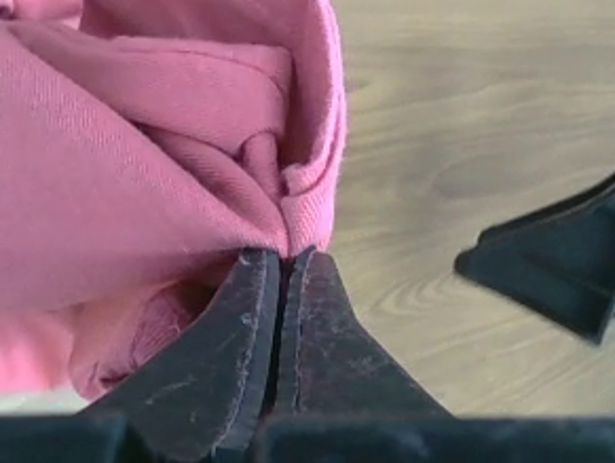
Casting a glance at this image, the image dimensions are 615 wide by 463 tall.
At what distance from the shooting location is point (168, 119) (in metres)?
0.160

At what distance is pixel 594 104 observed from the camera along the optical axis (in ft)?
2.098

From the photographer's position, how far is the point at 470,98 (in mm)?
534

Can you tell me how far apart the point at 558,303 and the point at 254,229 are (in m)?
0.279

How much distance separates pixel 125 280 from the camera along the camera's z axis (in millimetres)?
160

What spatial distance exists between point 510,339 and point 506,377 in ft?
0.093

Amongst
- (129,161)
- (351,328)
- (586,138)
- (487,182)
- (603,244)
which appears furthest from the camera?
(586,138)

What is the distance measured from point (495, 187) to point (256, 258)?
1.500ft

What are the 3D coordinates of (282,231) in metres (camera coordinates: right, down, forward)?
(-0.004, 0.000, 0.145)

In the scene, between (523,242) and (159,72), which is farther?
(523,242)

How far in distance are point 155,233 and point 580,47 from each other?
0.537m

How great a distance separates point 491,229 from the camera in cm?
41.3

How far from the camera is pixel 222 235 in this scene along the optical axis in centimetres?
14.5

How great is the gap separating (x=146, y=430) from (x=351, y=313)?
0.041 meters

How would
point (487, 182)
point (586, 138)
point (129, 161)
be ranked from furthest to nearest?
point (586, 138), point (487, 182), point (129, 161)

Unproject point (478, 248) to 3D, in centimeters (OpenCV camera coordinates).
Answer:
(8.4, 0.8, 40.6)

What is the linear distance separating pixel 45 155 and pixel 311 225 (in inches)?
2.16

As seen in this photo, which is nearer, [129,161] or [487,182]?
[129,161]

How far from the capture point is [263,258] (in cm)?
13.4

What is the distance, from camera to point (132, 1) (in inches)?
6.83

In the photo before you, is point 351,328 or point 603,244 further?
point 603,244

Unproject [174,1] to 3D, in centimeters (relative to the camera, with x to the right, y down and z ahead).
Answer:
(-2.7, -4.7, 16.7)

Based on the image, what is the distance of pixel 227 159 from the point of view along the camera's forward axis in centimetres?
15.6
